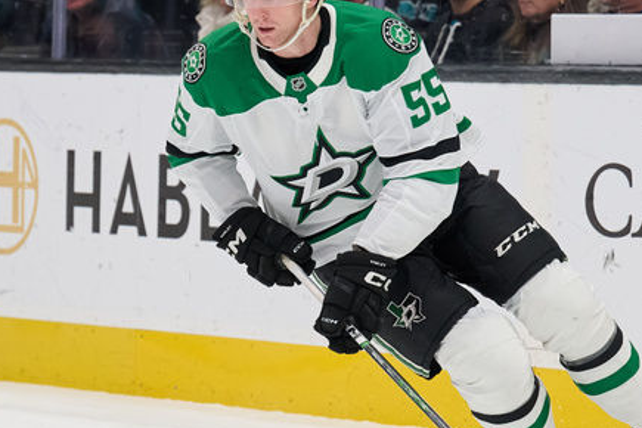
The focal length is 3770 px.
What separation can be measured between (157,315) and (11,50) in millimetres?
1085

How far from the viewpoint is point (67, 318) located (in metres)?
11.0

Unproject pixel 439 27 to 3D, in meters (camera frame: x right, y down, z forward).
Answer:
(0.31, -0.49, 9.83)

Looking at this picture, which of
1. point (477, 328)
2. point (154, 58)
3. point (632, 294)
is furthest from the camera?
point (154, 58)

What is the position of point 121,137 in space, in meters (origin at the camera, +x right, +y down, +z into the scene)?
(-0.56, -0.22, 10.70)

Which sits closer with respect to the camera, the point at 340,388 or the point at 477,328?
the point at 477,328

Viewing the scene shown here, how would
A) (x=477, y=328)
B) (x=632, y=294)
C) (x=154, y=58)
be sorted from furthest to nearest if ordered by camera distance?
(x=154, y=58) → (x=632, y=294) → (x=477, y=328)

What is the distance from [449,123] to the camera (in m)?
6.92

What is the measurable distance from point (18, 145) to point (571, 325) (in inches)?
165

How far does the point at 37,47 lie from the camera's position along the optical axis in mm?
11200

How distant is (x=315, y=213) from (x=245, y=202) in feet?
0.47

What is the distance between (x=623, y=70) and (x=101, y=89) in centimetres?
228

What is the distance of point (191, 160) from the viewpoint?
7.42 meters

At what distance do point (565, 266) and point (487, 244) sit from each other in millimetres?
183

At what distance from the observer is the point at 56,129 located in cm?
1097

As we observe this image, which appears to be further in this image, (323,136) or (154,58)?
(154,58)

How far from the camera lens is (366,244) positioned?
22.3 ft

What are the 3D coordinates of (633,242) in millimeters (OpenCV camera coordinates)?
(741, 68, 8908)

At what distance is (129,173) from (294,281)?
3.50 metres

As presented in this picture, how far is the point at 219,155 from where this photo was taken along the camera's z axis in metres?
7.41

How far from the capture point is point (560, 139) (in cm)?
918

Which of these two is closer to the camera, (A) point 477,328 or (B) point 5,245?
(A) point 477,328

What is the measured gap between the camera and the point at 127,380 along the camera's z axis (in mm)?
10791
